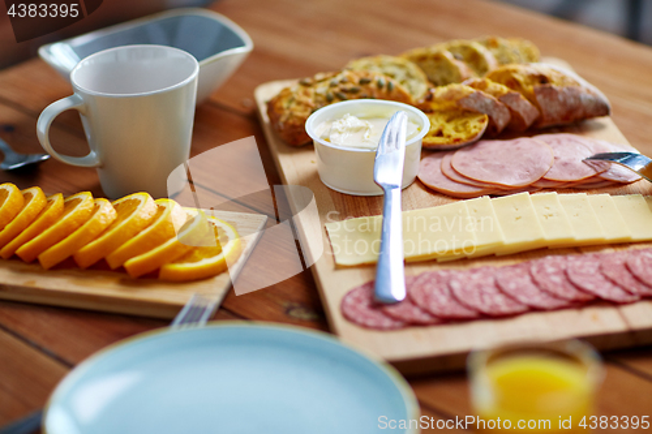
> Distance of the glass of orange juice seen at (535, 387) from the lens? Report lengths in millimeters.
546
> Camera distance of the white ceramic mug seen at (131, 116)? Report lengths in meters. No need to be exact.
0.75
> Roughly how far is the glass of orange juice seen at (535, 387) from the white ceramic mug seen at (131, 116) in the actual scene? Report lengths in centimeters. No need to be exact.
39
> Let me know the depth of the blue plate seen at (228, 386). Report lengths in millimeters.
591
